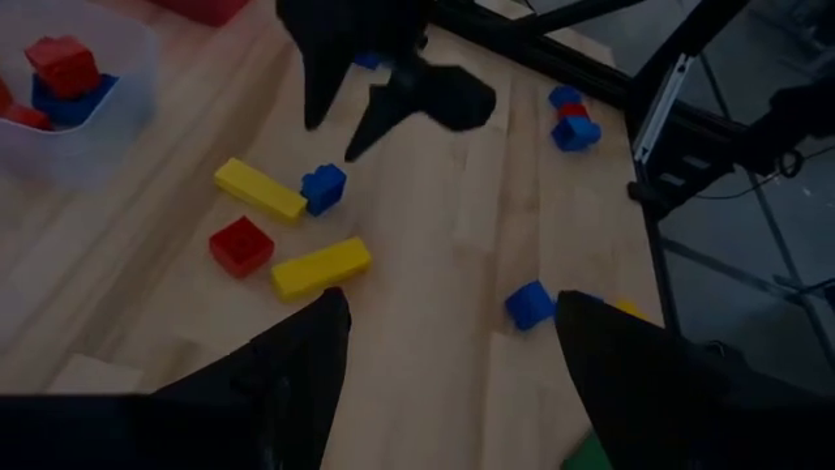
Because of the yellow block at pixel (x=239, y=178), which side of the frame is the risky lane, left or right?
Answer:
left
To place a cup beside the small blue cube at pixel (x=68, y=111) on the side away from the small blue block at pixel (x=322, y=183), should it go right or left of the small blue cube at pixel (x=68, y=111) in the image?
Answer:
left
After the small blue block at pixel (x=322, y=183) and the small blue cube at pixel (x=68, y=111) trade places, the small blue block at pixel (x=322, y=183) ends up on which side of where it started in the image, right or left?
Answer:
left
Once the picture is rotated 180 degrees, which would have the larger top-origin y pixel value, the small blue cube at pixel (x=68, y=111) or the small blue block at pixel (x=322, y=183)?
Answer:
the small blue cube
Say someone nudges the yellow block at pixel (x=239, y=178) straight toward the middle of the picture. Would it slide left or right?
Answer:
right
